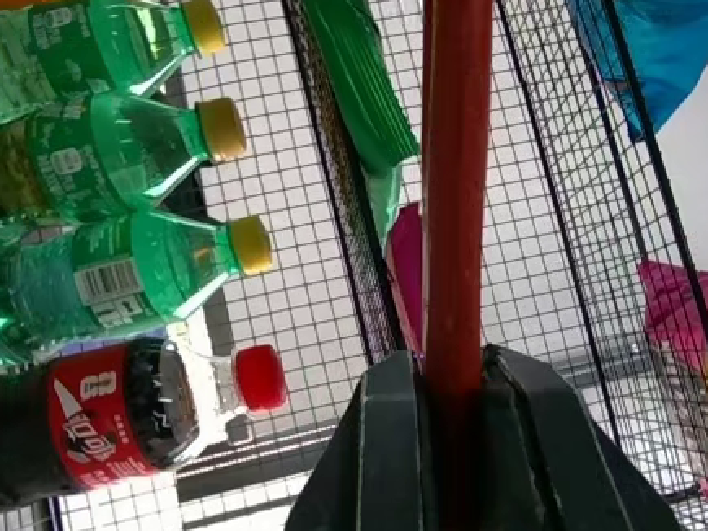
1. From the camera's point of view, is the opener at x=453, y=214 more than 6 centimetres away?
yes
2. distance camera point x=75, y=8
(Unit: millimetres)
roughly 340 millimetres
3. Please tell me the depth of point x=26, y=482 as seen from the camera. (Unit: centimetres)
roughly 25.8 centimetres
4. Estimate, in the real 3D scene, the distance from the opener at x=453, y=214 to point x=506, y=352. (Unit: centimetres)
roughly 2.3 centimetres
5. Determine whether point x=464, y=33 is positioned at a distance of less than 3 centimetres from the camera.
no
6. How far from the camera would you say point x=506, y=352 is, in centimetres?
roughly 8.8 centimetres
